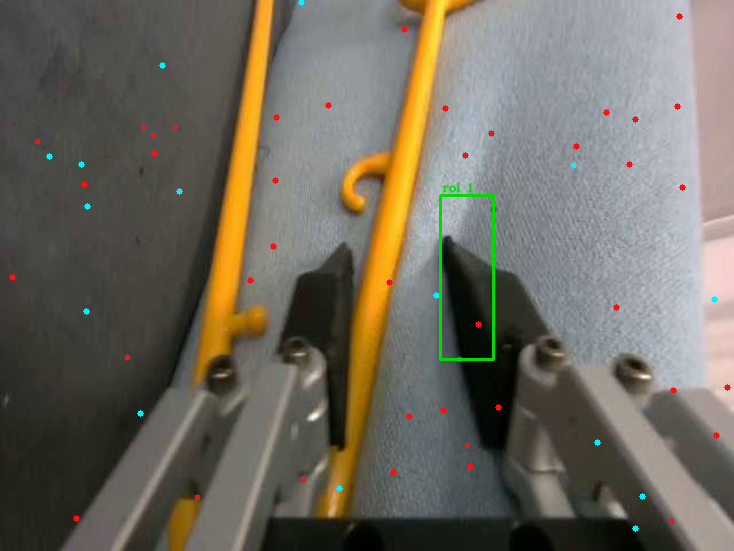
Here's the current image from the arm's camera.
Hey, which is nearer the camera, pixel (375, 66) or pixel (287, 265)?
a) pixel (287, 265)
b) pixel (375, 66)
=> a
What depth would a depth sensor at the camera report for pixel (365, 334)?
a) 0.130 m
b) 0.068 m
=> a
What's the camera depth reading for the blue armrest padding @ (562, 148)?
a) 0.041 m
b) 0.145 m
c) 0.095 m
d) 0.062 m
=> b
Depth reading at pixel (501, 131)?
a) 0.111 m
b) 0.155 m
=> b
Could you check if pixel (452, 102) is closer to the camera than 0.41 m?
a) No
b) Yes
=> b
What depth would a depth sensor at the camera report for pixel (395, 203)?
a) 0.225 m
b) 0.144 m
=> b
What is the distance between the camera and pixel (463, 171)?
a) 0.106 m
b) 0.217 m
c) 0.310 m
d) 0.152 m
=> d
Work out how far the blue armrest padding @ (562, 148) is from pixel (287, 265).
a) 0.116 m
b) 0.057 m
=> a
